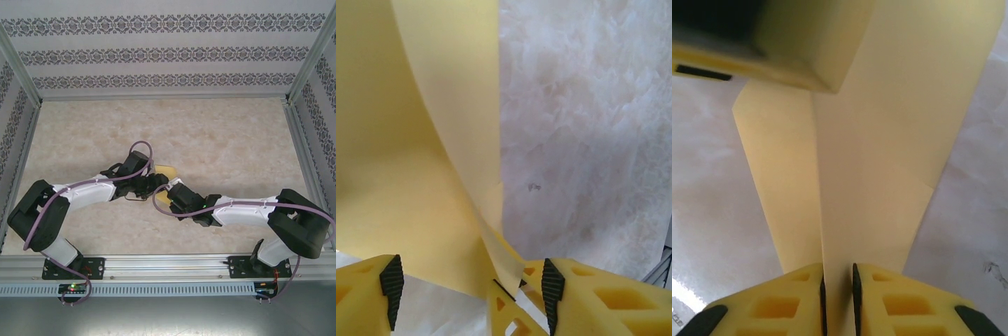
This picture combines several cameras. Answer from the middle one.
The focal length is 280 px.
in the cam frame, jaws up or down toward the yellow paper @ 376,152
Up.
Estimate how much forward motion is left before the fingertips draw level with the yellow paper @ 376,152. Measure in cm.
Approx. 4.2 cm.
For the yellow paper @ 376,152, what's the left/right correction for the gripper? Measure in cm.
Left: 4.2 cm.
